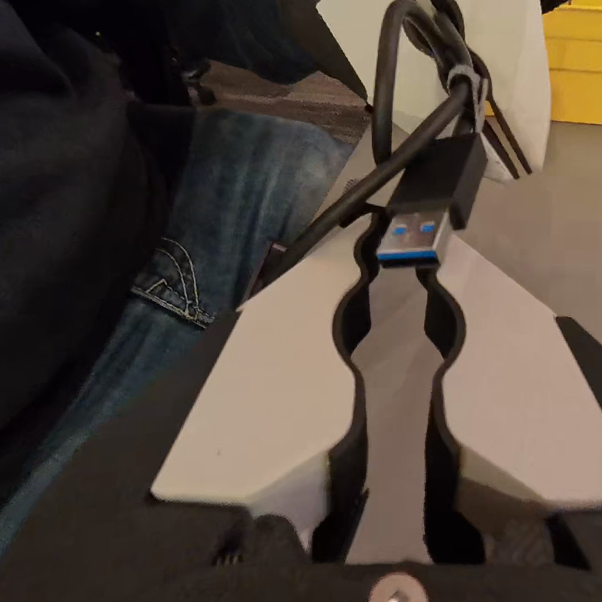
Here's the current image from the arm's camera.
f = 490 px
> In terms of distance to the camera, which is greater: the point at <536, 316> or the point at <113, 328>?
point at <113, 328>
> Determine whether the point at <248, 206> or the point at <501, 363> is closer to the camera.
point at <501, 363>
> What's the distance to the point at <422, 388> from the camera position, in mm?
269
